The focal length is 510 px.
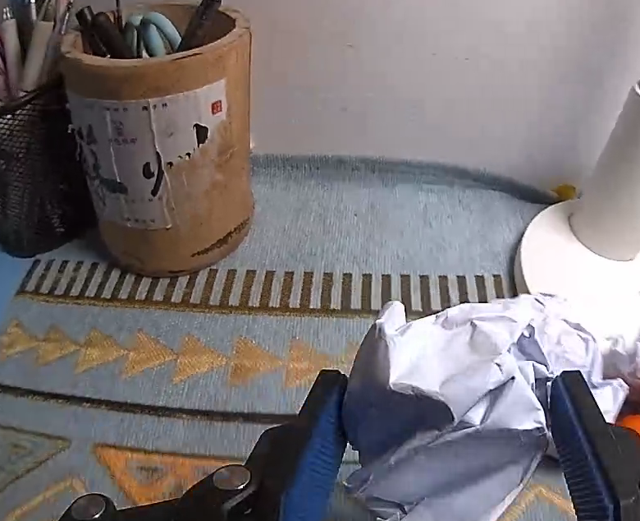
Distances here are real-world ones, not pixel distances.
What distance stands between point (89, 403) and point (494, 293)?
219 millimetres

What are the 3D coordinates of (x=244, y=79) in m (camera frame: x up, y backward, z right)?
(0.085, -0.230, -0.039)

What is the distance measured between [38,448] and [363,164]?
0.831 ft

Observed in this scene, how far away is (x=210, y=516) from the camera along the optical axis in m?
0.072

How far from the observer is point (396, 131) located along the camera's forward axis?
0.308 metres

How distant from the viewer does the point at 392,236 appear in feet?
0.970

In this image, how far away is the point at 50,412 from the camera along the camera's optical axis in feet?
0.688

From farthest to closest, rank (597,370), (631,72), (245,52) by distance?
(631,72) > (245,52) > (597,370)

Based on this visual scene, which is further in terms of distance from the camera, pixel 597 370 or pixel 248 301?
pixel 248 301

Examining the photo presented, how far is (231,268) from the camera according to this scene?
0.905ft

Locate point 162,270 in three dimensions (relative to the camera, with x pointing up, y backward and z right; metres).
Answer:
(-0.006, -0.266, -0.087)

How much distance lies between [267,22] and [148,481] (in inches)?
9.38

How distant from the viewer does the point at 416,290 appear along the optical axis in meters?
0.267

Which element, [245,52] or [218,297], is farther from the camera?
[218,297]

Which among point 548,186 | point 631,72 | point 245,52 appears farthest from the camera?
point 548,186

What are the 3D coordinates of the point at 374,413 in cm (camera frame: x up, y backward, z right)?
(-3.3, -10.4, 1.1)

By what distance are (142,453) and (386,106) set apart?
23.3cm

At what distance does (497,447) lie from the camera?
0.326ft

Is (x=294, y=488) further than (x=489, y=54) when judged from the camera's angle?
No

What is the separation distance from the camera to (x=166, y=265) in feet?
0.865

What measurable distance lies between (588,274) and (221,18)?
24.3 centimetres

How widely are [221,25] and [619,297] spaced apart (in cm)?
25.8

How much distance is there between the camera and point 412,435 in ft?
0.333
